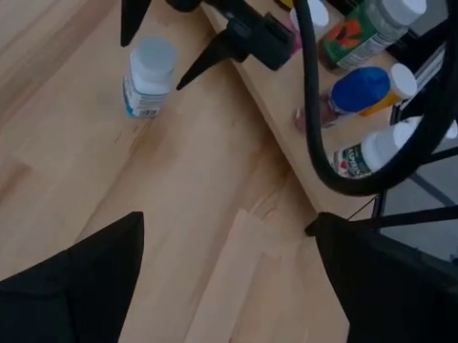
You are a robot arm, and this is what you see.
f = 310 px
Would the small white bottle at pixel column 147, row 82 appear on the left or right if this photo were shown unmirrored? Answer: Left
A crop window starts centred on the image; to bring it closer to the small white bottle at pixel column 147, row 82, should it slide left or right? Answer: Left
